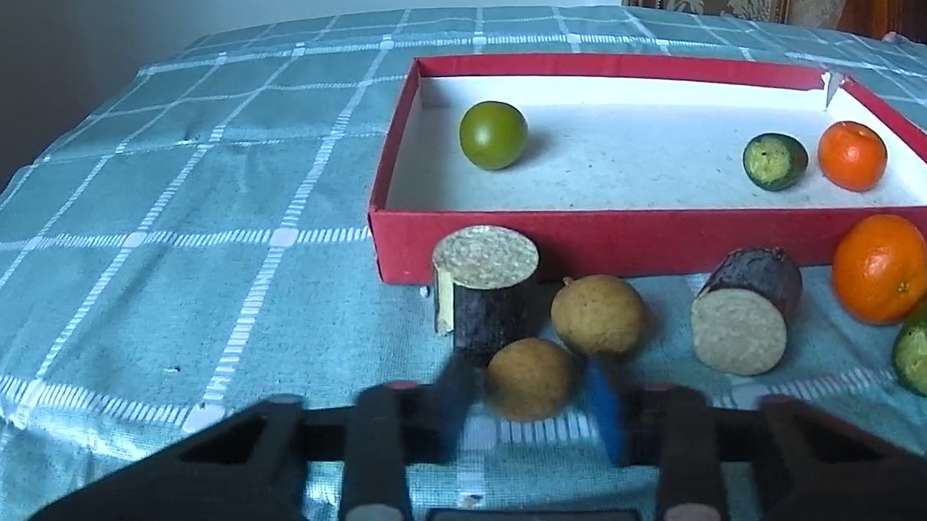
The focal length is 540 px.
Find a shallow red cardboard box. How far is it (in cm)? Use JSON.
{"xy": [660, 236], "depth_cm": 19.6}
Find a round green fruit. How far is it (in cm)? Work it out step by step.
Location: (494, 134)
Endpoints: (458, 136), (527, 136)
Size in the image = 527 - 458 = 69 px
Real size ≈ 3.4 cm
Depth = focal length × real size / size in the image = 540 × 3.4 / 69 = 26.6 cm
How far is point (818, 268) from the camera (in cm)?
21.6
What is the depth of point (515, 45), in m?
0.48
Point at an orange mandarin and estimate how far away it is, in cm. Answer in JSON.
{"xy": [853, 156], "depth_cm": 26.3}
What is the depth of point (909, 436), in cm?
14.1
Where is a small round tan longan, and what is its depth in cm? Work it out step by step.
Location: (530, 376)
Endpoints: (530, 337), (530, 422)
Size in the image = 422 - 337 = 85 px
Real size ≈ 2.4 cm
Depth = focal length × real size / size in the image = 540 × 2.4 / 85 = 15.2 cm
